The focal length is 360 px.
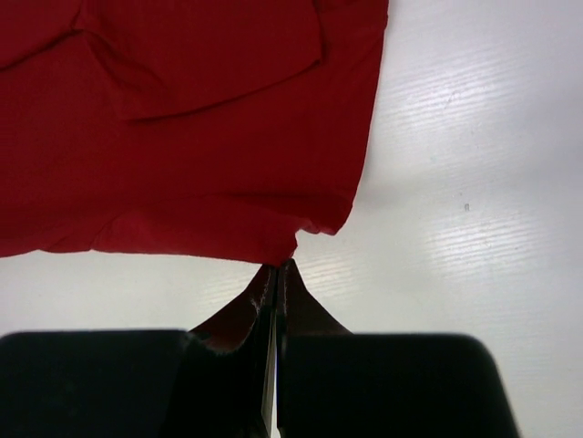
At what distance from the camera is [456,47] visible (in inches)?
10.03

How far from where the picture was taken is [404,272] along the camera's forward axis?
0.979 feet

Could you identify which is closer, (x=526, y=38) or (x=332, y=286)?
(x=526, y=38)

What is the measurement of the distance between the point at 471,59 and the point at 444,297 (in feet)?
0.598

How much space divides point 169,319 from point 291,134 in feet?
0.723

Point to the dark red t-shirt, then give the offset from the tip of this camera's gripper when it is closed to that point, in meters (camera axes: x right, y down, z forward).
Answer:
(191, 119), offset (-0.081, -0.106, 0.156)

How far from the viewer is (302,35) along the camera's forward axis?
26.6 centimetres

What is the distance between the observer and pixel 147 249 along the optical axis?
337mm

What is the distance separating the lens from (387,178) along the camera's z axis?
28.5 centimetres

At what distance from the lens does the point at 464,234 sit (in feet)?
0.923

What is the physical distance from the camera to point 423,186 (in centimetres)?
28.1

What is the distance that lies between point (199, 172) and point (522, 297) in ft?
0.932

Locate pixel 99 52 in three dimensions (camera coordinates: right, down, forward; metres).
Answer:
(-0.165, -0.144, 0.303)

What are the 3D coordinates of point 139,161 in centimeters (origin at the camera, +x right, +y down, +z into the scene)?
(-13.8, -5.5, 32.3)

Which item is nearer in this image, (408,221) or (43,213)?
(408,221)

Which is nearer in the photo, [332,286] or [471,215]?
[471,215]

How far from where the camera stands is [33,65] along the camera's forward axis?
1.059 feet

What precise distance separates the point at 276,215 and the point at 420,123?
0.434 ft
